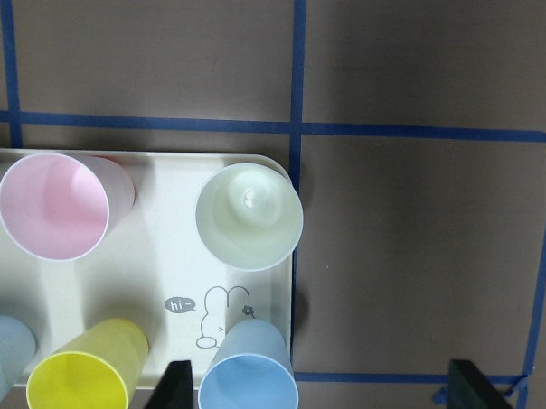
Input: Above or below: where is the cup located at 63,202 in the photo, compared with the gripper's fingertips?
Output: above
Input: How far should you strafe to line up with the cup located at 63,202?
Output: 20.1 cm to the left
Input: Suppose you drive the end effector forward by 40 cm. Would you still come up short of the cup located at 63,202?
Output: no
